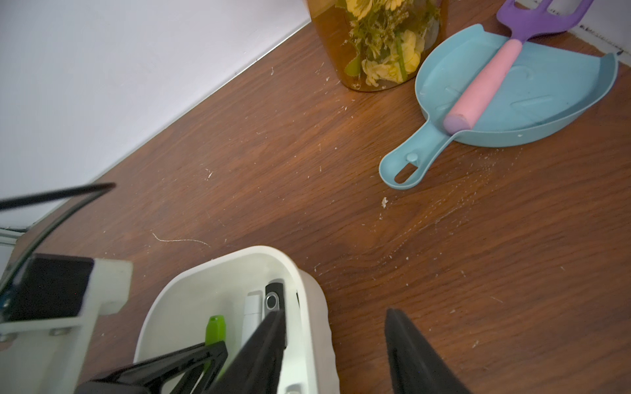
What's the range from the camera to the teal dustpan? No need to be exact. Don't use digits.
twenty centimetres
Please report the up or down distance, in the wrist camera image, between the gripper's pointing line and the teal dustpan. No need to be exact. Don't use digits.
up nine centimetres
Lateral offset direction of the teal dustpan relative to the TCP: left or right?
right
